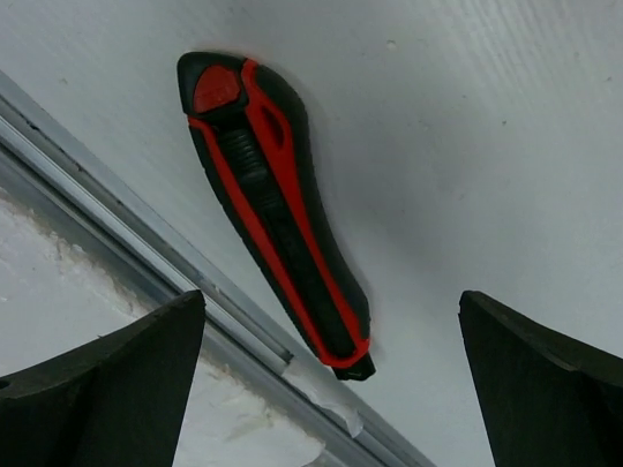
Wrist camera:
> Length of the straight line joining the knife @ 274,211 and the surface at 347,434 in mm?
~172 mm
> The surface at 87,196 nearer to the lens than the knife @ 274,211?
no
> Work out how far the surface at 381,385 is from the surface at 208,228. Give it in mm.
~124 mm
